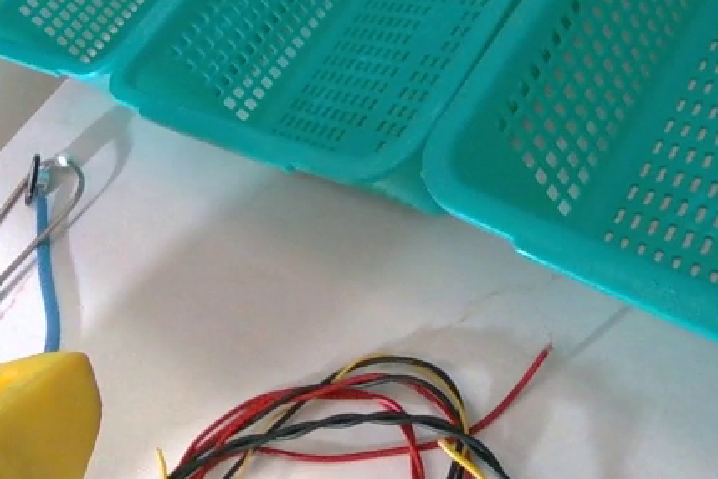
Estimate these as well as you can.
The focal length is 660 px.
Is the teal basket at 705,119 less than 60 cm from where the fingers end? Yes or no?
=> Yes.
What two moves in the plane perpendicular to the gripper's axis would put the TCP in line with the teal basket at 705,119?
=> Right by 15.3 cm / down by 7.0 cm.
